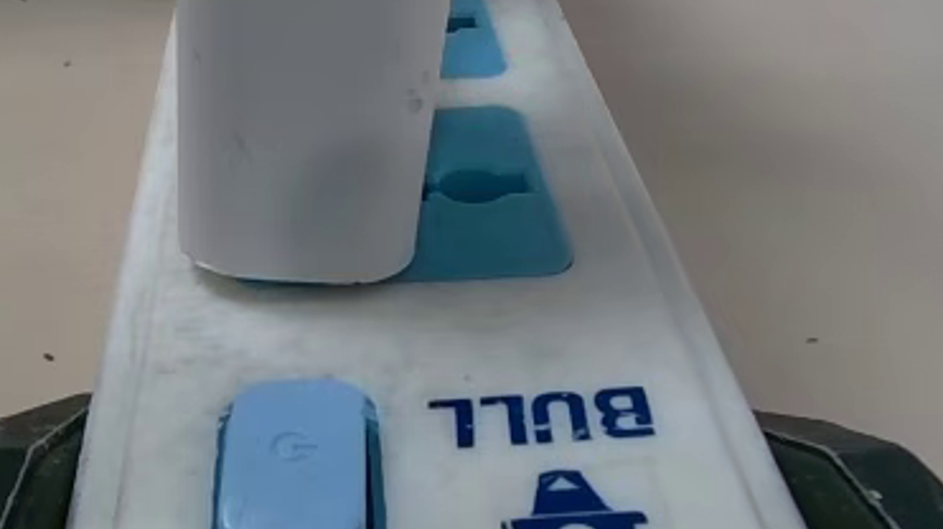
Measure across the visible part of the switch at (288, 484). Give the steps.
True span ~ 1.0 cm
Edge pixels: (219, 484), (367, 484)
Span in the image = 367 - 219 = 148 px
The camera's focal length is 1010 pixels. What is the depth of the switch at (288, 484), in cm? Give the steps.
Depth = focal length * true span / span in the image = 1010 * 1.0 / 148 = 6.8 cm
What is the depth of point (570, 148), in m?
0.11
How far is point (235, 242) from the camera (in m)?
0.09
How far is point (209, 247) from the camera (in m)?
0.09
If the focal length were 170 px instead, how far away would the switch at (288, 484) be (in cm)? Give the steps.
Depth = focal length * true span / span in the image = 170 * 1.0 / 148 = 1.1 cm
